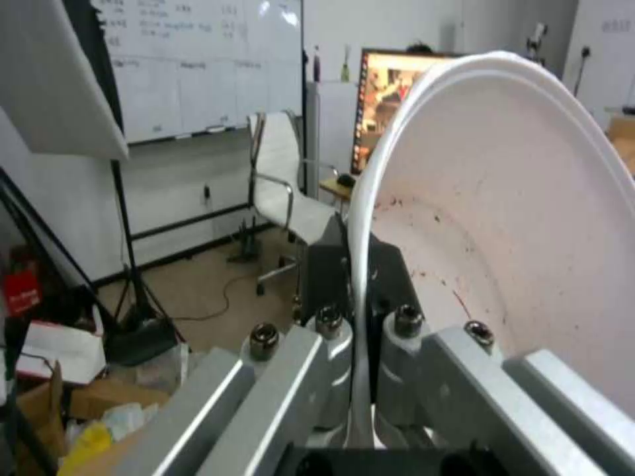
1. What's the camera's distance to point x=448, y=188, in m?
0.226 m
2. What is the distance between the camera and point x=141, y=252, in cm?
255.4 cm
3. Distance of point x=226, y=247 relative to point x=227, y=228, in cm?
14.0 cm
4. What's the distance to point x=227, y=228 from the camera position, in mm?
2984 mm
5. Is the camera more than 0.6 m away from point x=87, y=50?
Yes
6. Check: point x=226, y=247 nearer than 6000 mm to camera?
Yes
